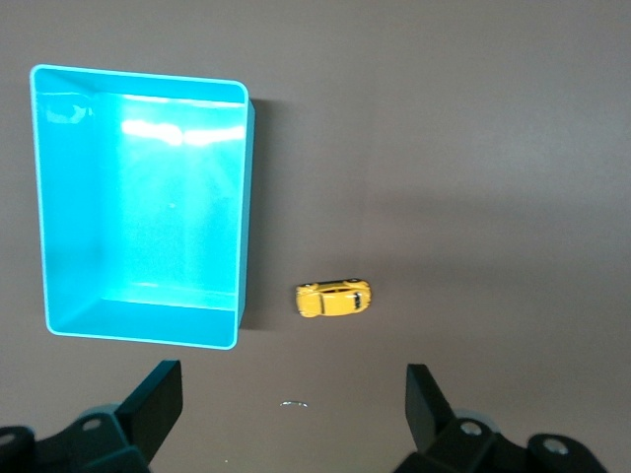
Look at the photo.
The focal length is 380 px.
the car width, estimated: 4.7 centimetres
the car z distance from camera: 53.7 centimetres
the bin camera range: 55.0 centimetres
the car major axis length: 10.9 centimetres
